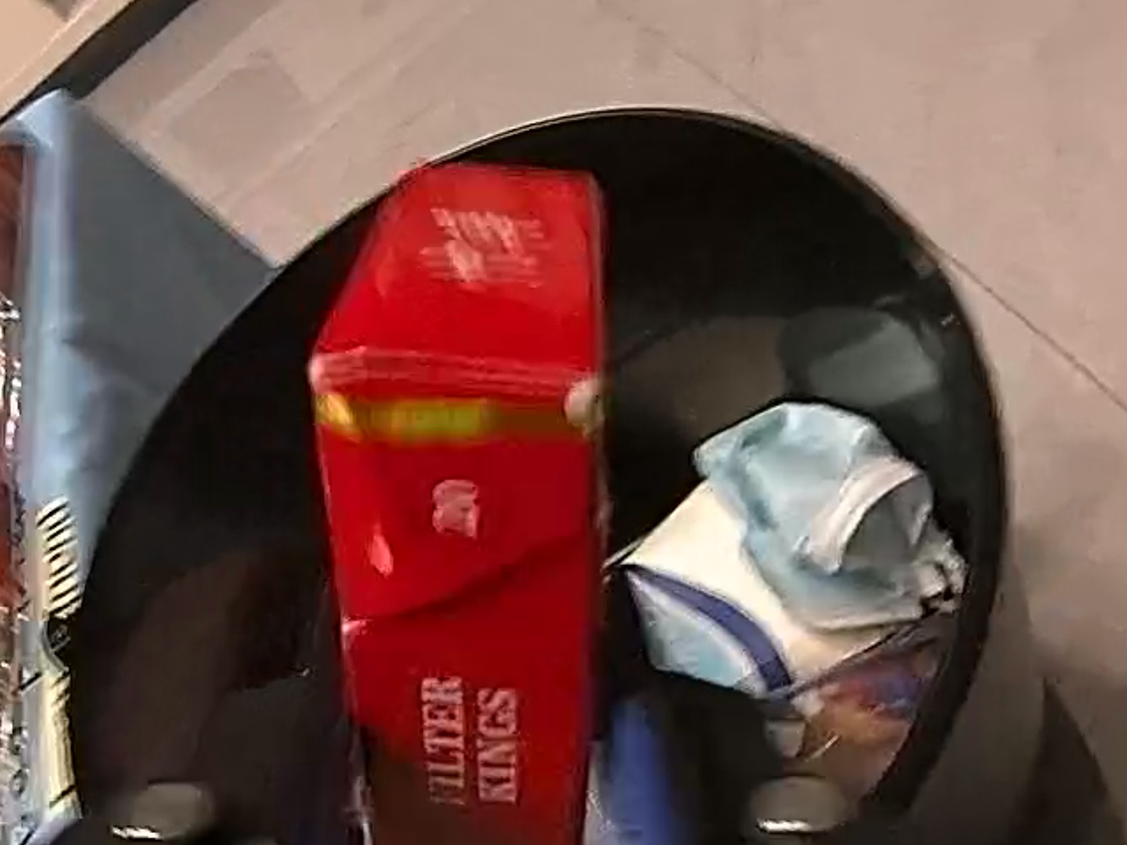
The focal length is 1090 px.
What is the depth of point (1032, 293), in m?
0.65
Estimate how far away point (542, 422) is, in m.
0.08
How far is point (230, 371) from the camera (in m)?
0.30
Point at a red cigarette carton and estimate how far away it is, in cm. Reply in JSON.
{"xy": [457, 355], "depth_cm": 8.3}
